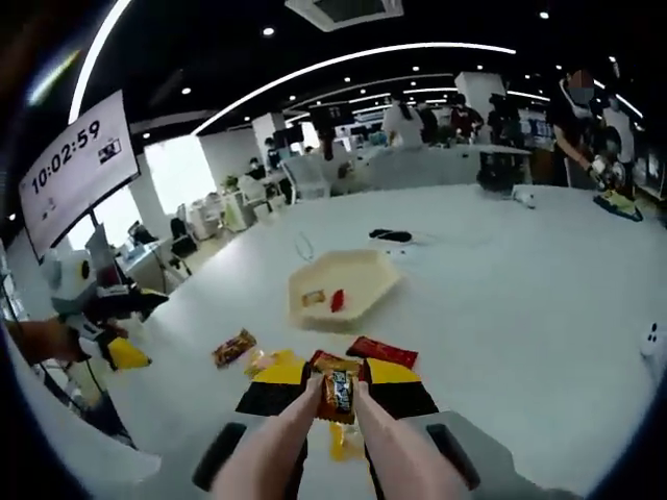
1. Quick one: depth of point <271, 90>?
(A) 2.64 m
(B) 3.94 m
(B) 3.94 m
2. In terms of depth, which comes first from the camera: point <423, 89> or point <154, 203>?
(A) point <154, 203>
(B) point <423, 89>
(A) point <154, 203>
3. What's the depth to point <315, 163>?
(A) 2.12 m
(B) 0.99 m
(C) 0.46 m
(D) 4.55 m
(A) 2.12 m
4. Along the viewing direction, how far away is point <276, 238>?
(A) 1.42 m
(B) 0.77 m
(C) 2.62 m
(B) 0.77 m
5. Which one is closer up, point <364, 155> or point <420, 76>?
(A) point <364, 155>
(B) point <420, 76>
(A) point <364, 155>
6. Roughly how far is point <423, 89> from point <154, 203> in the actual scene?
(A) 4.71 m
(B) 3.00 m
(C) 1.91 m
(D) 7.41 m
(D) 7.41 m
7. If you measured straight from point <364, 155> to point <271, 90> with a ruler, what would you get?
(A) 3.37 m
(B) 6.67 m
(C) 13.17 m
(A) 3.37 m
